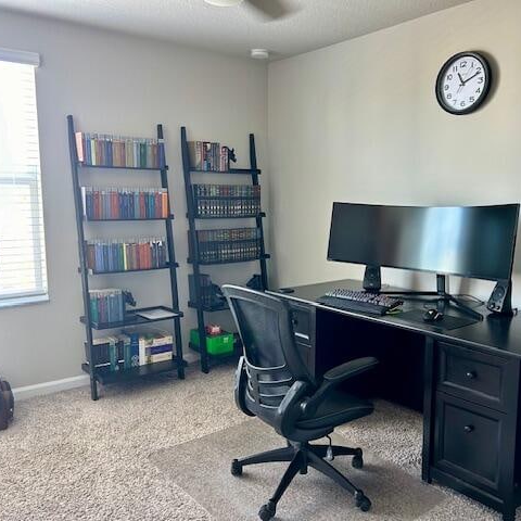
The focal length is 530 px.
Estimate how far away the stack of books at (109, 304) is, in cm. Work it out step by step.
Opposite edges: (90, 306), (125, 306)
Real size ≈ 23.1 cm
Apparent size = 125 − 90 = 35 px
Depth = focal length × real size / apparent size = 530 × 23.1 / 35 = 349.8 cm
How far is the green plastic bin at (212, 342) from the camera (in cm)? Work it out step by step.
Opposite edges: (189, 341), (235, 344)
Real size ≈ 34.2 cm
Apparent size = √((235 − 189)² + (344 − 341)²) = 46 px
Depth = focal length × real size / apparent size = 530 × 34.2 / 46 = 394.0 cm
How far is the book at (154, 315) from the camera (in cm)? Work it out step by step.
Opposite edges: (136, 314), (177, 314)
Real size ≈ 28.3 cm
Apparent size = 177 − 136 = 41 px
Depth = focal length × real size / apparent size = 530 × 28.3 / 41 = 365.8 cm
